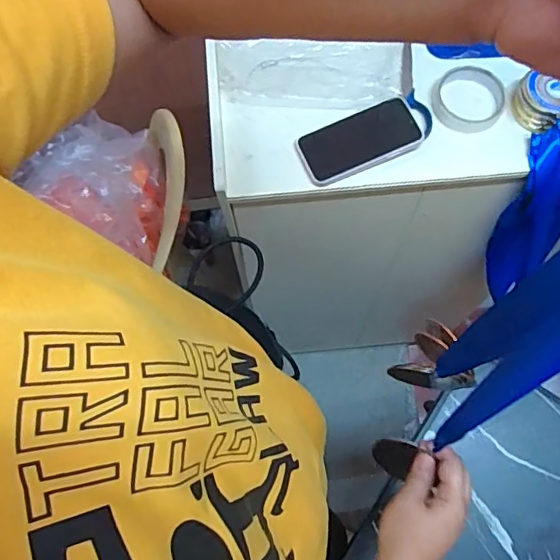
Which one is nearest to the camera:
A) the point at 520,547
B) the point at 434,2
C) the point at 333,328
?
the point at 434,2

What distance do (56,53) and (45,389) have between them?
0.148 meters

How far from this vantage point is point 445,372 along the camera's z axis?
1.484 feet

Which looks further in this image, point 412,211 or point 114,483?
point 412,211

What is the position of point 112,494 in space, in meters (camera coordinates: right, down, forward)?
(-0.072, 0.092, 0.223)

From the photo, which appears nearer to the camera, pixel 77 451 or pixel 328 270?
pixel 77 451

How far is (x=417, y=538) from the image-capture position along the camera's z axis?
426mm

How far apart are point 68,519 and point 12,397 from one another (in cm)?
5.3

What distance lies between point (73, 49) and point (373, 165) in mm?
425

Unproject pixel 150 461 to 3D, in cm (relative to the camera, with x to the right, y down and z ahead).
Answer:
(-6.0, 8.4, 24.1)

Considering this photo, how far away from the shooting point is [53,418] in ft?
0.693

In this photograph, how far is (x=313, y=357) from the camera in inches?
51.07

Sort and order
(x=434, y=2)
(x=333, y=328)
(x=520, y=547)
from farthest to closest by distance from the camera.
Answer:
(x=333, y=328) > (x=520, y=547) > (x=434, y=2)

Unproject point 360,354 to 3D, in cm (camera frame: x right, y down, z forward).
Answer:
(19.7, 18.2, 126.4)

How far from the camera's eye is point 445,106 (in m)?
0.639

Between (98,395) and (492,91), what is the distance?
2.015ft

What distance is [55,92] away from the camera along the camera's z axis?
0.802ft

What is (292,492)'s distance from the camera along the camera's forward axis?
38.0 cm

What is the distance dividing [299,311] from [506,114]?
57.4 cm

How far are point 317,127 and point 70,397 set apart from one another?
1.635 feet

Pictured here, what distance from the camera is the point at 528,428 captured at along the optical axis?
0.634 meters

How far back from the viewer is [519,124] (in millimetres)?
635

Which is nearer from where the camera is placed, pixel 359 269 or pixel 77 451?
pixel 77 451
